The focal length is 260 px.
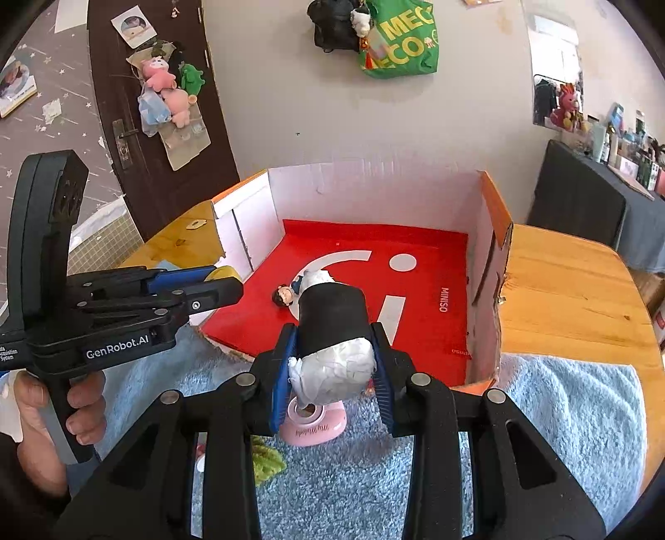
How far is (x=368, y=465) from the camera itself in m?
0.129

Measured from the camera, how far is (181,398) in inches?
2.50

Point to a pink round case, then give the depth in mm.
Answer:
[313,424], 143 mm

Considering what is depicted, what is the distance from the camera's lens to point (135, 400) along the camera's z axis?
179mm

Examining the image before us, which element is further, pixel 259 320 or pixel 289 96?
pixel 289 96

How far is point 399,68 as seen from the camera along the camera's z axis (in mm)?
781

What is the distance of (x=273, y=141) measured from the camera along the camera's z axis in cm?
137.4

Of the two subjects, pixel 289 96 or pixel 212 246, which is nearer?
pixel 212 246

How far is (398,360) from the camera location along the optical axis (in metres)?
0.086

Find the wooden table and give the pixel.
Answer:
(574,299)

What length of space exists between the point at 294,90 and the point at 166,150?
0.742 m

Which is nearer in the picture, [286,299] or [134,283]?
[134,283]

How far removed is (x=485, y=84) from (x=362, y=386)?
1225 mm

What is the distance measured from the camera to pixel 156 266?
380 mm

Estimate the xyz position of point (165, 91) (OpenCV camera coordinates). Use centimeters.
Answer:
(-80.4, -85.4, 83.8)

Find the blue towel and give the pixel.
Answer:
(561,416)

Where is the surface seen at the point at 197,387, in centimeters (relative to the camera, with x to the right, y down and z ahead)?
(-12.1, 11.1, 19.3)

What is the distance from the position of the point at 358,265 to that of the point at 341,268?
21 mm

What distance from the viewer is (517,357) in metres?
0.162

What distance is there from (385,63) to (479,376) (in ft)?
3.588
